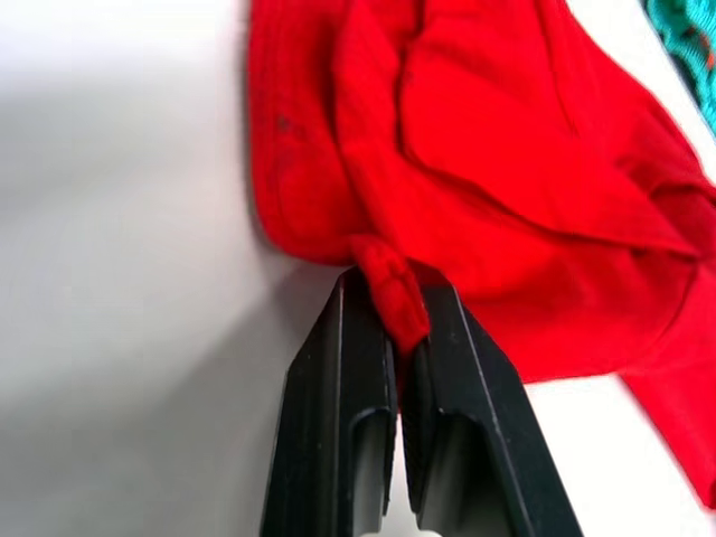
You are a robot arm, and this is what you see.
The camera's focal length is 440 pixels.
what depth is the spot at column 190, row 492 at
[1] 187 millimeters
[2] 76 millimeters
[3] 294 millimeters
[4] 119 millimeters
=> [2] 76 millimeters
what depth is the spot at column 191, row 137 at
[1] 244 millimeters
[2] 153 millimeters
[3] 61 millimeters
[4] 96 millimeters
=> [4] 96 millimeters
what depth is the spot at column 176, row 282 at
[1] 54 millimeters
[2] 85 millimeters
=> [2] 85 millimeters
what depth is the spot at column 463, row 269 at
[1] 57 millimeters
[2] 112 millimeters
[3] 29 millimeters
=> [2] 112 millimeters
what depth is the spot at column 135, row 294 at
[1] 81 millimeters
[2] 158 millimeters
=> [1] 81 millimeters
